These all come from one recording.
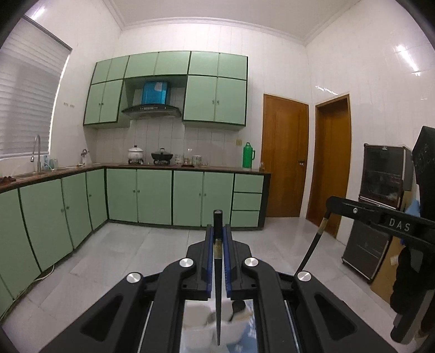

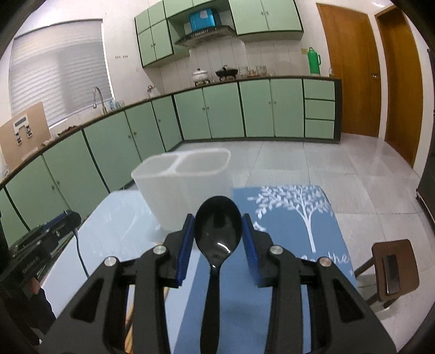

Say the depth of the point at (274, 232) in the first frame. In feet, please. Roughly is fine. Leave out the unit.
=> 7
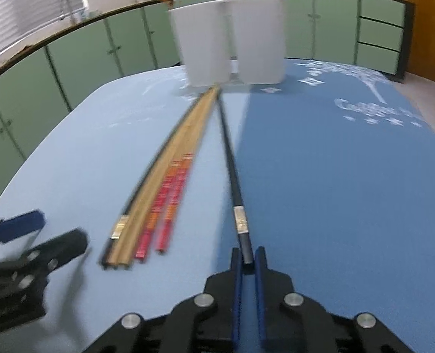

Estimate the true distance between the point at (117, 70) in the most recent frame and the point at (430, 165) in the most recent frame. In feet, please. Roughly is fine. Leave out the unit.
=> 6
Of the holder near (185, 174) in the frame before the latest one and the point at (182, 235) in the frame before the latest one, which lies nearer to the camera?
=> point at (182, 235) in the frame before the latest one
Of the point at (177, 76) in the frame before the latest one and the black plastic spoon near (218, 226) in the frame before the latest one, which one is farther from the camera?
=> point at (177, 76) in the frame before the latest one
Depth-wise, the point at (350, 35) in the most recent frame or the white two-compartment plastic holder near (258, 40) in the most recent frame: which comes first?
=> white two-compartment plastic holder near (258, 40) in the most recent frame
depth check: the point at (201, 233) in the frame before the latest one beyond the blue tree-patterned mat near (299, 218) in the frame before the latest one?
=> nope
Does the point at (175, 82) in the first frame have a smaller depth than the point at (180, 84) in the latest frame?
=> nope
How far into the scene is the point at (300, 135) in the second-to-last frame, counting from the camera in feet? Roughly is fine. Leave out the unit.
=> 6
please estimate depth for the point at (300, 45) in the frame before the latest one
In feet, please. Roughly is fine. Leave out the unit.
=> 5
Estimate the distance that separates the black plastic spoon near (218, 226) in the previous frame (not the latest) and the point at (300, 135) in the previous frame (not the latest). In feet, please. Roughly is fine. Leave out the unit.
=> 6
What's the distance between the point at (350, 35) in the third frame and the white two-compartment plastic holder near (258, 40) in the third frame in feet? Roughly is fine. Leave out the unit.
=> 6
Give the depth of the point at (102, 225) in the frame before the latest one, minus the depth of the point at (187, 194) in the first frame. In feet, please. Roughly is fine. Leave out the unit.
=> -6
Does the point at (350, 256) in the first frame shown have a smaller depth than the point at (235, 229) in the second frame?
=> nope
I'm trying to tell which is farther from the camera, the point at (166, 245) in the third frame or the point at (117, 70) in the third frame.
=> point at (117, 70) in the third frame
